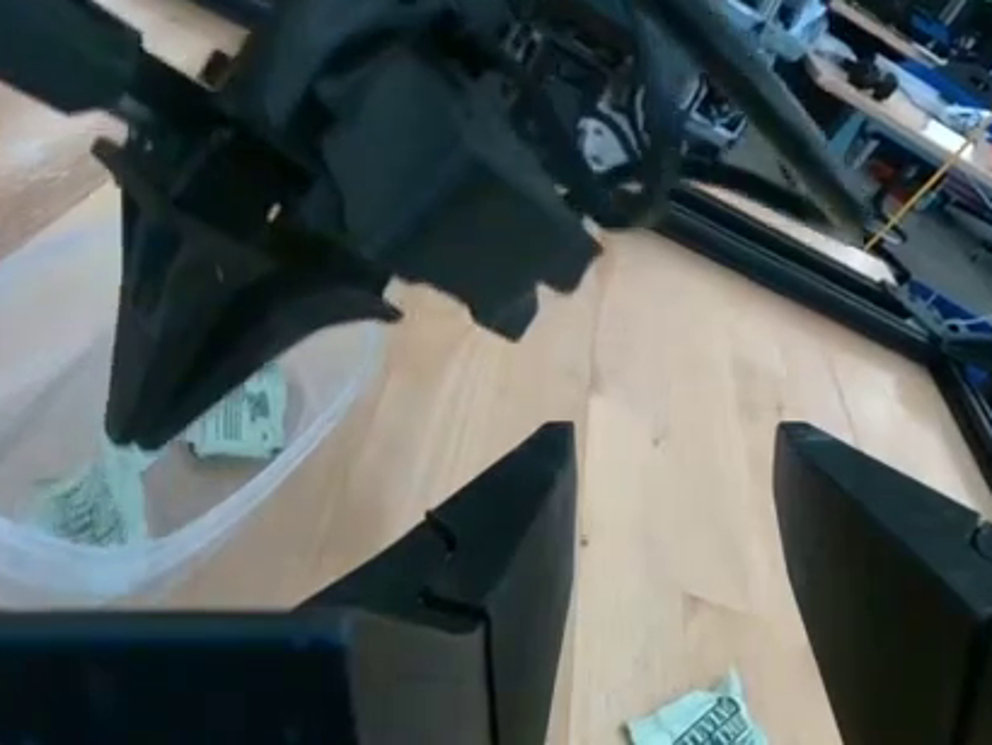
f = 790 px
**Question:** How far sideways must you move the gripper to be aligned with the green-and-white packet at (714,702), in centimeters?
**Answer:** Around 3.1 centimeters right.

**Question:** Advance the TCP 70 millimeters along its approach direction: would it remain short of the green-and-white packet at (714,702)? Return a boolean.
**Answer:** True

